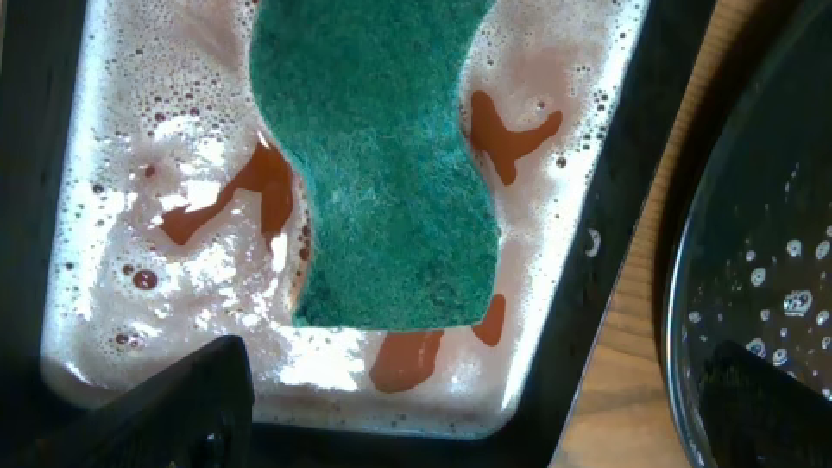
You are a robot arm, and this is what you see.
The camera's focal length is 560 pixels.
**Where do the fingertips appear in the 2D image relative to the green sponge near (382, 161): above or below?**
In the 2D image, the fingertips are below the green sponge near (382, 161).

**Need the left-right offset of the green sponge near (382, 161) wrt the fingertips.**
Estimate: 29 mm to the left.

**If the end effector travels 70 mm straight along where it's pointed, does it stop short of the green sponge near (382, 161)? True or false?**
true

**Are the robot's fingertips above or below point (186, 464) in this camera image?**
In the camera image, the robot's fingertips are above point (186, 464).

